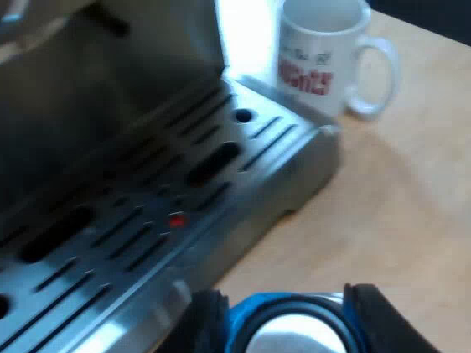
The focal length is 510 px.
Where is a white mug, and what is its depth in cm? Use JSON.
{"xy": [324, 39], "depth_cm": 43.0}
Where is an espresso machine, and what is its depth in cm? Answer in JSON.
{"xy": [149, 163], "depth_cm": 37.9}
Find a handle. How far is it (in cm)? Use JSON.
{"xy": [367, 109], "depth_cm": 48.8}
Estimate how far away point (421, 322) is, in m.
0.363
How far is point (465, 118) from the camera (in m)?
0.509
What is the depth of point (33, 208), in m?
0.348
